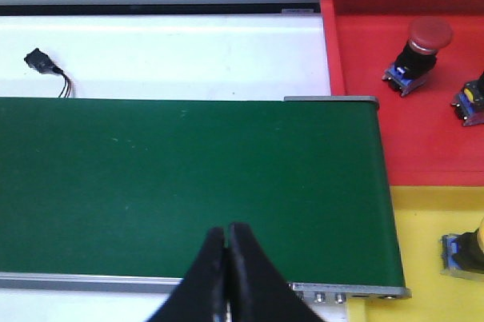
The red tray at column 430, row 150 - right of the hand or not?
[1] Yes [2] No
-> 1
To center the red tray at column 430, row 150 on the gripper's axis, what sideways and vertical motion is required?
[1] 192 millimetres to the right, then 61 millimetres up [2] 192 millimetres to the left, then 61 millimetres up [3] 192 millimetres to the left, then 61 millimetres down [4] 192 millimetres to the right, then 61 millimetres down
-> 4
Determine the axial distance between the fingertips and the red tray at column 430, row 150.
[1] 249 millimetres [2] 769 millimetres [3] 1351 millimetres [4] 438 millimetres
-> 1
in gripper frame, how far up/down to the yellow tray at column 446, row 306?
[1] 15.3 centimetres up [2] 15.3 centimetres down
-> 2
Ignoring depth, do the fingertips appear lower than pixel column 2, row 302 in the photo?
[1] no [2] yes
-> 1
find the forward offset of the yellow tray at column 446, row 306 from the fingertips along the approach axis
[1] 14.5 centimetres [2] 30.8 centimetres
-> 1
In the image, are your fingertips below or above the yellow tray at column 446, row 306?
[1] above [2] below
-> 1
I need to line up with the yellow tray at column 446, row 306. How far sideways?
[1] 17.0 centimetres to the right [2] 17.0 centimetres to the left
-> 1
